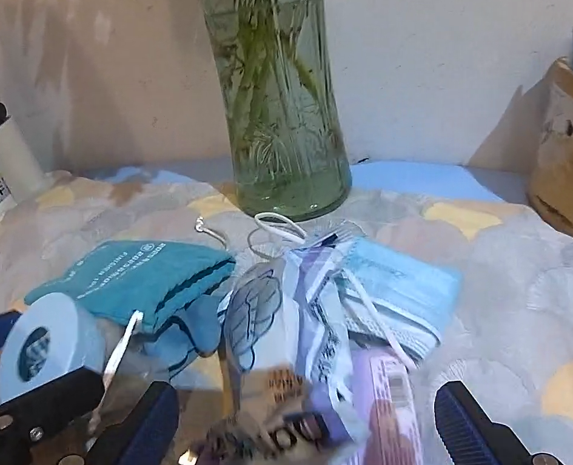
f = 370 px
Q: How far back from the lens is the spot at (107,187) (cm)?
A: It's roughly 35.9 cm from the lens.
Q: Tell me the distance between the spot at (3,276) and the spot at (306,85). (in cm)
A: 30.8 cm
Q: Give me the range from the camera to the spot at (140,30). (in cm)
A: Maybe 29.1 cm.
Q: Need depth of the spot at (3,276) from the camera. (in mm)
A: Depth: 274 mm.
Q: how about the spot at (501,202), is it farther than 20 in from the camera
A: no
